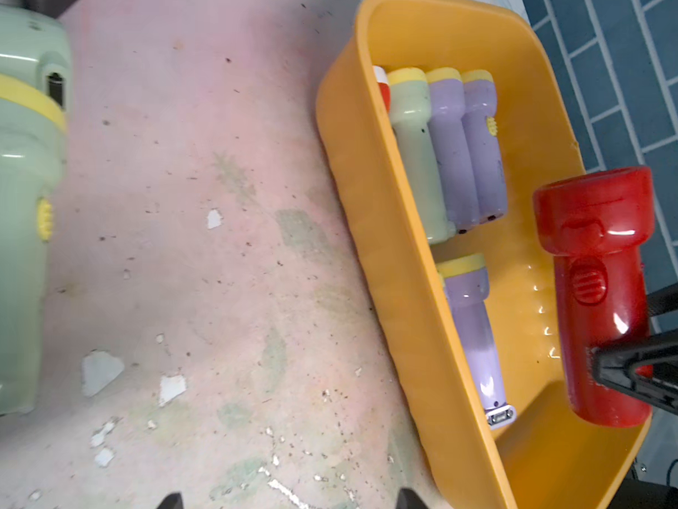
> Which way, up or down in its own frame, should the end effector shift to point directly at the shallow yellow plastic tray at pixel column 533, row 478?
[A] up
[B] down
B
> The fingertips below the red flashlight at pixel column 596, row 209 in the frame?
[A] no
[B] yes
B
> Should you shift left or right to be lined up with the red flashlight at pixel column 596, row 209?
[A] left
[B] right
B
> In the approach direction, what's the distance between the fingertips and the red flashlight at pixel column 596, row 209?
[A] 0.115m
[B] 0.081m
A
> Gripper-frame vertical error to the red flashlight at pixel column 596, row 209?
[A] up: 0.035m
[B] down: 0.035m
A
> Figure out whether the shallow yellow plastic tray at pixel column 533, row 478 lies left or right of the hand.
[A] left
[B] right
B
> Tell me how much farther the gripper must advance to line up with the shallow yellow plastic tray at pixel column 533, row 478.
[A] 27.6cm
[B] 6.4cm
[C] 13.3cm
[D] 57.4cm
C
